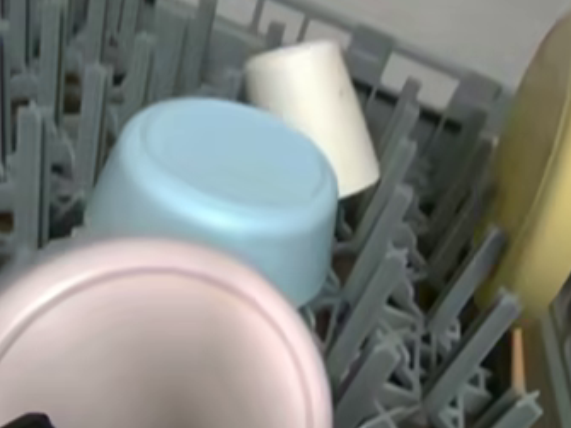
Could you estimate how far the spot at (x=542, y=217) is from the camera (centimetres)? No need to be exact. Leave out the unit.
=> 24
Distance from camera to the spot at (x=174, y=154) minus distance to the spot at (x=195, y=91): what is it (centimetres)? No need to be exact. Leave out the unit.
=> -21
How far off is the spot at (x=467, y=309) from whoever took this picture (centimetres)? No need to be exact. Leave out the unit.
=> 33
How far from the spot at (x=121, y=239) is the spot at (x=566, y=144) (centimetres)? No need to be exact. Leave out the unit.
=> 19
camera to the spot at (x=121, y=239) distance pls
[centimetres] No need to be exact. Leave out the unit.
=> 14
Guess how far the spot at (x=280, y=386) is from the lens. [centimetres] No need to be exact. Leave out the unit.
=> 14
